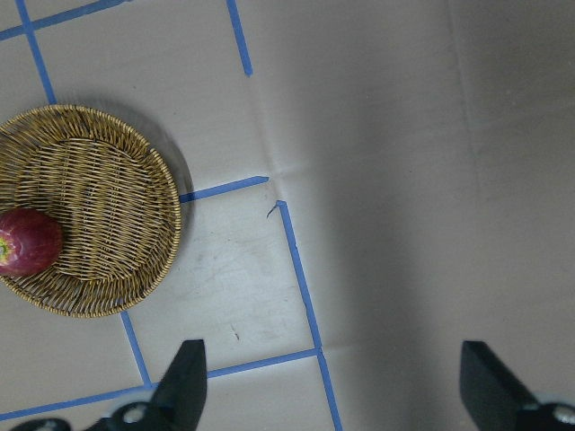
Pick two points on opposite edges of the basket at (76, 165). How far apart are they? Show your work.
True span ≈ 24.3 cm
Opposite edges: (90, 109), (90, 316)
Apparent span = 316 − 109 = 207 px
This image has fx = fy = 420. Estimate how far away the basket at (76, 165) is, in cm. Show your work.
Distance = focal length × true span ÷ apparent span = 420 × 24.3 ÷ 207 = 49.3 cm
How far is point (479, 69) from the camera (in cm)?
47.8
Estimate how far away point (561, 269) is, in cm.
53.7
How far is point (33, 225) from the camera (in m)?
0.459
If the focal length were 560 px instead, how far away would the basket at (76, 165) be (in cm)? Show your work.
Distance = focal length × true span ÷ apparent span = 560 × 24.3 ÷ 207 = 65.7 cm
